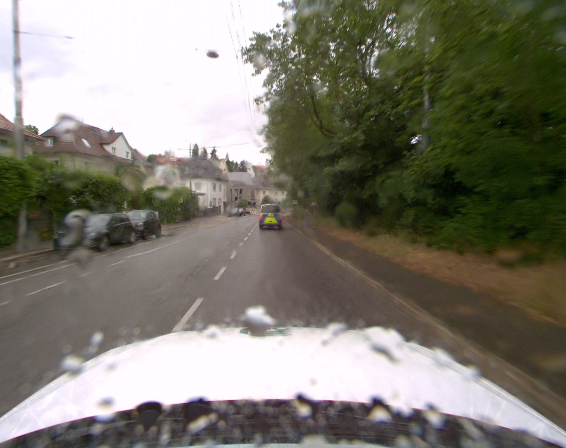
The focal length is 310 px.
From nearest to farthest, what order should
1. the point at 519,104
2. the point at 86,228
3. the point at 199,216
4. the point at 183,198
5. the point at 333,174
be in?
the point at 519,104
the point at 86,228
the point at 333,174
the point at 183,198
the point at 199,216

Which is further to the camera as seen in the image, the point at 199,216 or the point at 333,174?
the point at 199,216

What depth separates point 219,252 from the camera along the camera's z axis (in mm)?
11368

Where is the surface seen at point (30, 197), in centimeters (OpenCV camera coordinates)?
(-1025, -107, 1197)

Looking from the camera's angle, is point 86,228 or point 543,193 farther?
point 86,228

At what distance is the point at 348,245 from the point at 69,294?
371 inches

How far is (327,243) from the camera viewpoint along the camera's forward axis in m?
12.9

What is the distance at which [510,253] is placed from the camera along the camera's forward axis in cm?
771

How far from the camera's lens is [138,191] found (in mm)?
34183

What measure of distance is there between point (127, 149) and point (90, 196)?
2929 cm

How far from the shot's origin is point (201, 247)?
12.8 metres

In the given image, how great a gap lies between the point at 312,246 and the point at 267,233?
6994mm

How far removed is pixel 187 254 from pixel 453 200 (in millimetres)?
9300

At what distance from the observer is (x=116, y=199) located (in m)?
19.1

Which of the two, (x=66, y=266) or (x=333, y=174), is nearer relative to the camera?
(x=66, y=266)

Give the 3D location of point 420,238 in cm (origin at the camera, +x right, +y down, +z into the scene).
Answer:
(471, 48, 1136)

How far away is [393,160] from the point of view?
15.6m

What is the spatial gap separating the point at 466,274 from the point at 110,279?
7.64 m

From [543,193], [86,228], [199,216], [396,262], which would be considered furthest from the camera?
[199,216]

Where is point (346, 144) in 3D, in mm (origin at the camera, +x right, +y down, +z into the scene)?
(2432, -3081, 12372)

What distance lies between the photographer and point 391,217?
45.5ft

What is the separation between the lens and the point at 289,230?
23.7m

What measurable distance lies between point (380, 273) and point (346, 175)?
768cm
